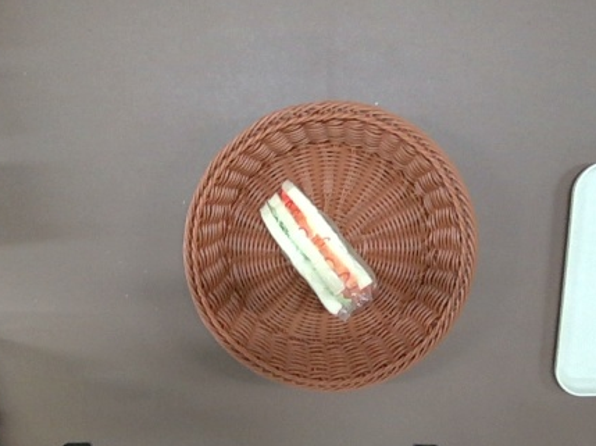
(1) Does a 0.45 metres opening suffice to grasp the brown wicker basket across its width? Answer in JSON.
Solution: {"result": true}
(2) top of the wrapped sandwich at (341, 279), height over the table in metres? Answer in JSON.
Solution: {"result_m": 0.125}
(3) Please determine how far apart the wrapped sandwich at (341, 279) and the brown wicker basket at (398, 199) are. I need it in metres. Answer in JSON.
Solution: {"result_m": 0.139}
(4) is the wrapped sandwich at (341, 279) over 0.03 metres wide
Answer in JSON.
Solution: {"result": true}
